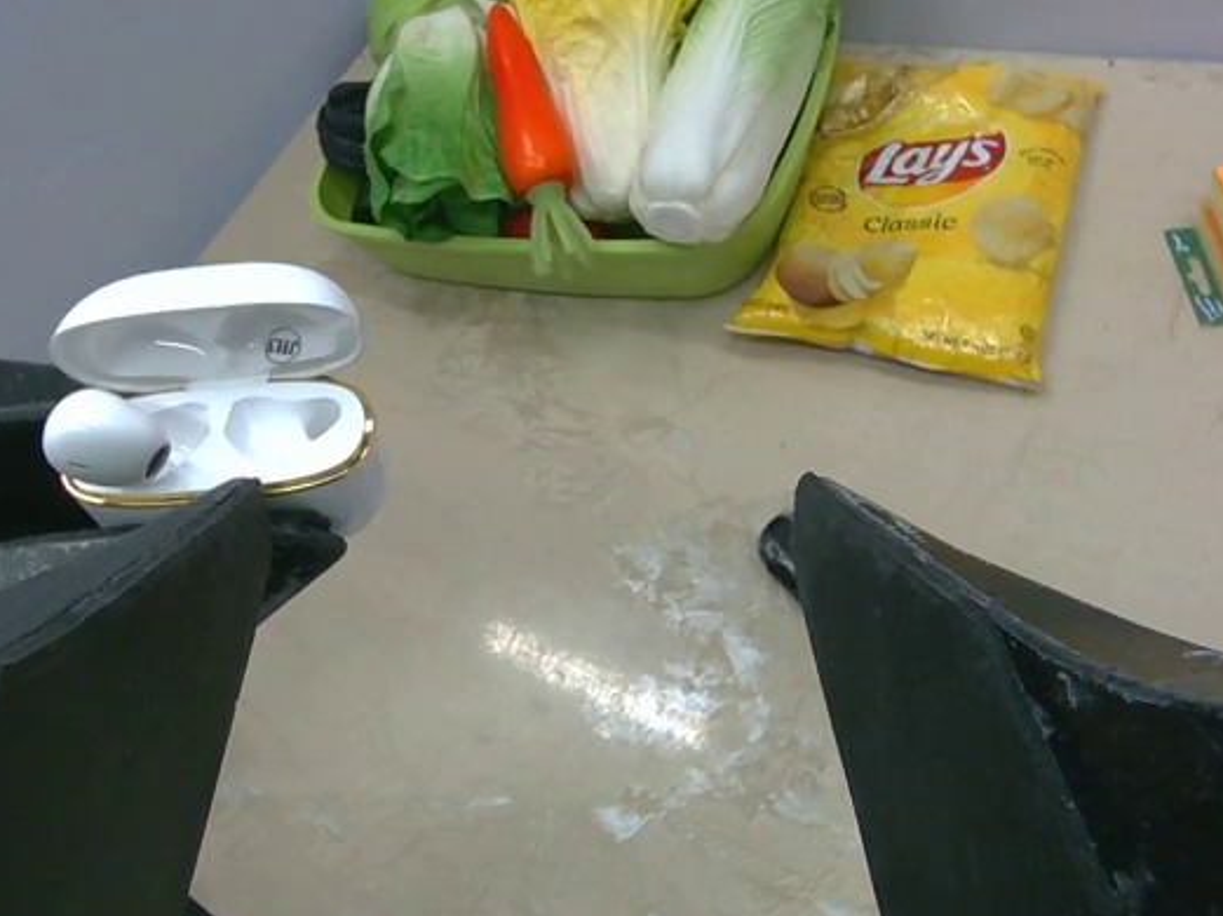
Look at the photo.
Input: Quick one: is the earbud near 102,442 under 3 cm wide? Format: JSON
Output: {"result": true}
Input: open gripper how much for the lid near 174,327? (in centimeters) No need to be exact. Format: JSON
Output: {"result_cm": 2}
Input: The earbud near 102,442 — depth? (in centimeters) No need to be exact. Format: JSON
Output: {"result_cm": 15}
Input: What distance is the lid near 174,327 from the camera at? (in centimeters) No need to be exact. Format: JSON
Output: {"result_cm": 15}
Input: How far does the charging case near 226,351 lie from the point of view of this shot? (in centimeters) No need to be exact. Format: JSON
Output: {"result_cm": 16}
